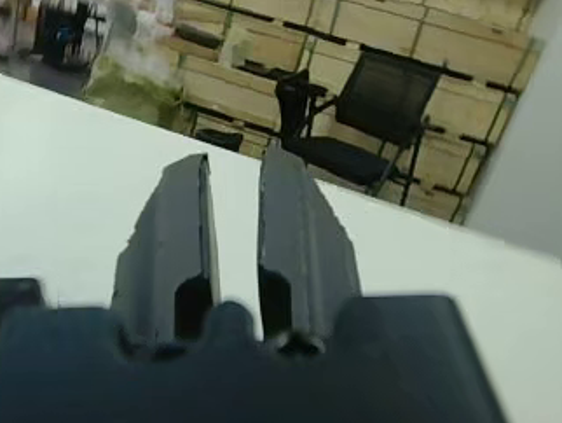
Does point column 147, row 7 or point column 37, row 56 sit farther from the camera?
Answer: Point column 37, row 56
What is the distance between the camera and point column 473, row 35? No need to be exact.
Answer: 2.7 metres
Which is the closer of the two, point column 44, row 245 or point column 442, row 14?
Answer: Point column 44, row 245
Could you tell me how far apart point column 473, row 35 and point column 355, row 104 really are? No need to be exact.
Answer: 0.7 metres
